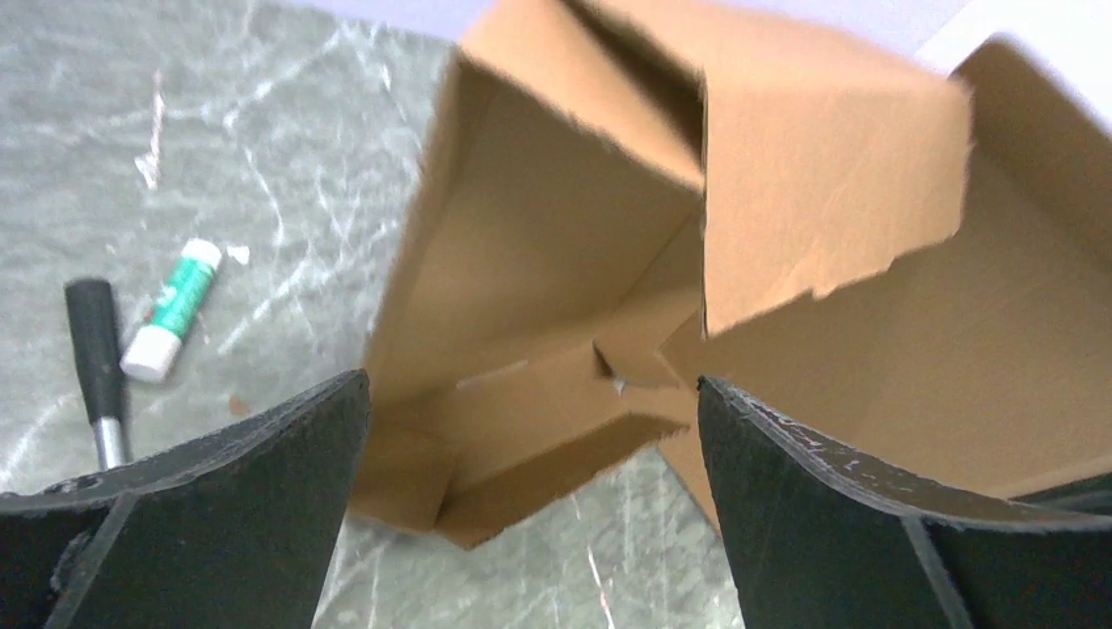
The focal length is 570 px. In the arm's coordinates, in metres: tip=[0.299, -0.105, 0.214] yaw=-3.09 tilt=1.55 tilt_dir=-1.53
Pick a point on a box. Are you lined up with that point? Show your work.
Box: pixel (696, 160)
Where the gripper would land if lowered straight down: (368, 564)
Error right in the image ≈ 0.013 m
Error up in the image ≈ 0.030 m
Image right, in the arm's axes = (cos(yaw), sin(yaw)) = (cos(-3.09), sin(-3.09)) = (-0.999, -0.052)
Image up, in the arm's axes = (-sin(yaw), cos(yaw)) = (0.052, -0.999)
Move = error right × image right + error up × image up = 0.013 × (-0.999, -0.052) + 0.030 × (0.052, -0.999) = (-0.011, -0.031) m
Goal = tip + move = (0.299, -0.105) + (-0.011, -0.031) = (0.288, -0.136) m
Distance to move = √((-0.011)² + (-0.031)²) = 0.033 m
Lined up (within 0.02 m)? 0.033 ≥ 0.02, so no
